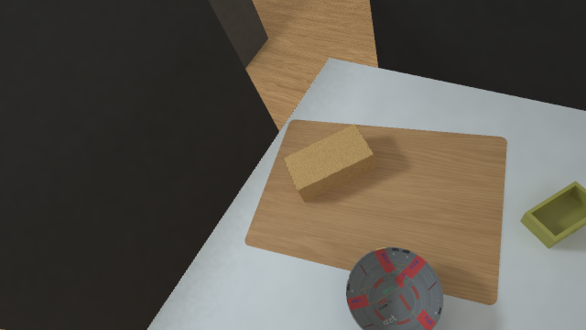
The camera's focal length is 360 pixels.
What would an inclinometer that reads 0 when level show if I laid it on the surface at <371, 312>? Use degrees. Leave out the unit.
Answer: 51
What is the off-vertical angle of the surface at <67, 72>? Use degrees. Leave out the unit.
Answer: 0
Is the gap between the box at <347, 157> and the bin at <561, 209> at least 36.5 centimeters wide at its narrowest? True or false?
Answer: False
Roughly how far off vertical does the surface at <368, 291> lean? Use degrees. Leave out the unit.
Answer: 40
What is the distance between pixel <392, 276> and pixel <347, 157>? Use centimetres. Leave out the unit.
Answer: 21.4
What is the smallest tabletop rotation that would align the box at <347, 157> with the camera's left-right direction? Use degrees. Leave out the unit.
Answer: 20
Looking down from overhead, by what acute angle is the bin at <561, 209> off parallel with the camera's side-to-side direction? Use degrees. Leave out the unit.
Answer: 27
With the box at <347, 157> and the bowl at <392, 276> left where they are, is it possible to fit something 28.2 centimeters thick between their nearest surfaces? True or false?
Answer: False
